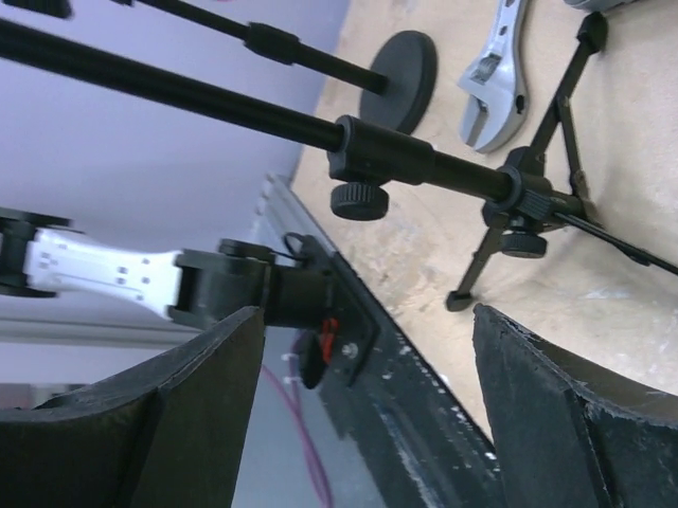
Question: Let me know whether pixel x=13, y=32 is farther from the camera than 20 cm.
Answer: No

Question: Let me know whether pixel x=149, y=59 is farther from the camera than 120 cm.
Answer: No

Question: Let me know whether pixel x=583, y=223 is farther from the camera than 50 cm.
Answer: No

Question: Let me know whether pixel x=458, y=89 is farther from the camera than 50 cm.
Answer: No

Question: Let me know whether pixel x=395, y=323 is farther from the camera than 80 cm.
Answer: No

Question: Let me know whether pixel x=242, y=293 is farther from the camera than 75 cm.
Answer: No

